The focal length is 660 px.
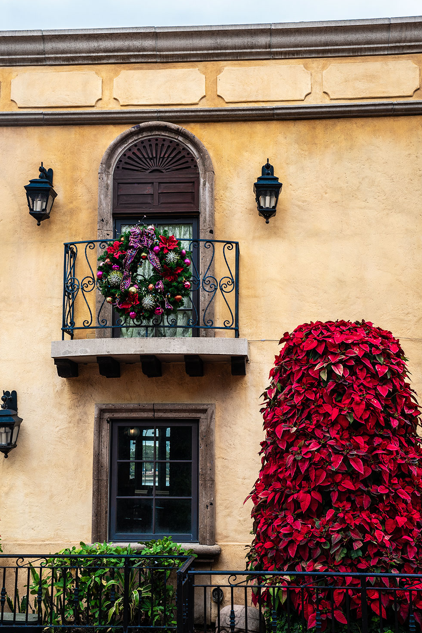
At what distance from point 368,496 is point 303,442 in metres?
0.63

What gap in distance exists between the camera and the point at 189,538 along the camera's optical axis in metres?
7.30

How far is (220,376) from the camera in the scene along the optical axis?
752 centimetres

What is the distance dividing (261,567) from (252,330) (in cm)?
289

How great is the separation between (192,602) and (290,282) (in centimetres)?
376

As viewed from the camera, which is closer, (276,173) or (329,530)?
(329,530)

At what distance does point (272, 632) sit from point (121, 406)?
10.0 feet

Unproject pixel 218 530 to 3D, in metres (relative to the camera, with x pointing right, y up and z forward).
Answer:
(0.08, -2.33, 7.24)

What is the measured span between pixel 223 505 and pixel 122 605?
1527mm

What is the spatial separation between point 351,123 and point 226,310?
269 cm

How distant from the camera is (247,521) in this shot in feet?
23.7

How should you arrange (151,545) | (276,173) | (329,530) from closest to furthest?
(329,530), (151,545), (276,173)

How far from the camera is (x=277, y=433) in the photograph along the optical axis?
550 cm

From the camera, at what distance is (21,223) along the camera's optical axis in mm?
7946

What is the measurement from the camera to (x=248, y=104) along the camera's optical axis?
794 cm

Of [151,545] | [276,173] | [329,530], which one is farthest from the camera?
[276,173]

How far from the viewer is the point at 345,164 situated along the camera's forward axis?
7851 millimetres

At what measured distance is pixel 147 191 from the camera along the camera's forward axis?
7944 millimetres

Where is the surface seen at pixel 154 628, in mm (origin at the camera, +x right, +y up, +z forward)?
(-531, -2943, 6267)

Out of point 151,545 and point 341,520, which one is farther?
point 151,545

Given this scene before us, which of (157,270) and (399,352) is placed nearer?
(399,352)

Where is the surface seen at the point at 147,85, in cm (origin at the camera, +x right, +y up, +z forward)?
(-77, 281, 804)

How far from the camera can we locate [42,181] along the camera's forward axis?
7.65m
